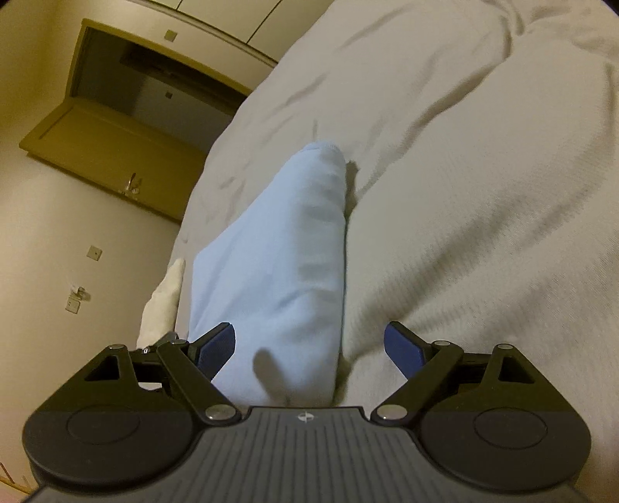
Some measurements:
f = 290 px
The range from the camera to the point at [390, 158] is 0.2 metres.
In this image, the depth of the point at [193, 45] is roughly 1.4 metres.
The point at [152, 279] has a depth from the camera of 1.6 metres.
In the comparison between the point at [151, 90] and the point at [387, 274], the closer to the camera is the point at [387, 274].
